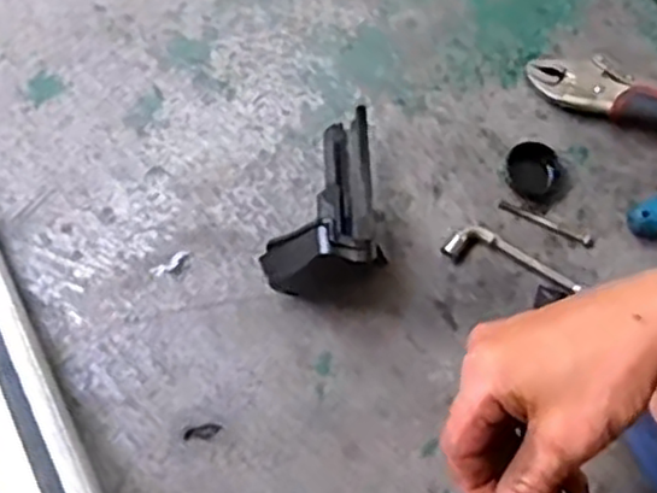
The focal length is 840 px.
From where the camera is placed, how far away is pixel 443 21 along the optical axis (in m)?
0.72

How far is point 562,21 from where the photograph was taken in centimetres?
71.4

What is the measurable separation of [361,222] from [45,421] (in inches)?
9.51

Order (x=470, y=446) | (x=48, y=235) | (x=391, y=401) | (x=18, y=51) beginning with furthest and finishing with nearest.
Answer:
(x=18, y=51) → (x=48, y=235) → (x=391, y=401) → (x=470, y=446)

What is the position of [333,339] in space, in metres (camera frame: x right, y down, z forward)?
(0.005, 0.067, 0.624)

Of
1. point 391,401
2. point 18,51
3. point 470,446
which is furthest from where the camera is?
point 18,51

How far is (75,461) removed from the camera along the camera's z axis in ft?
1.82

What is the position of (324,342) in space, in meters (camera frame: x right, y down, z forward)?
(-0.001, 0.070, 0.623)

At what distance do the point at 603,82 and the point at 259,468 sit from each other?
406 mm

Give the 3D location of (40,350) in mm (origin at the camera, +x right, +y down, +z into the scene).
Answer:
(-192, 69, 606)

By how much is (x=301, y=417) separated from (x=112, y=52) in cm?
35.2

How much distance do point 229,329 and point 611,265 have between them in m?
0.29

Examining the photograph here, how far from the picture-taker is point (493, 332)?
38.7 cm

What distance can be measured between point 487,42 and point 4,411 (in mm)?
464

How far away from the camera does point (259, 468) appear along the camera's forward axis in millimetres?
592

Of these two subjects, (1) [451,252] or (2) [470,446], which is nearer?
(2) [470,446]

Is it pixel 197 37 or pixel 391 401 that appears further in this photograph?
pixel 197 37

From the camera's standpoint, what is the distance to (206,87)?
2.327 ft

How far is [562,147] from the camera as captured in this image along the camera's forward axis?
26.66 inches

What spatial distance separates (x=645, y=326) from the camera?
36.1 cm

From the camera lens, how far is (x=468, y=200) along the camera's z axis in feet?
2.17

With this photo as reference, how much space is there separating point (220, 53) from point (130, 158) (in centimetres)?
11.9
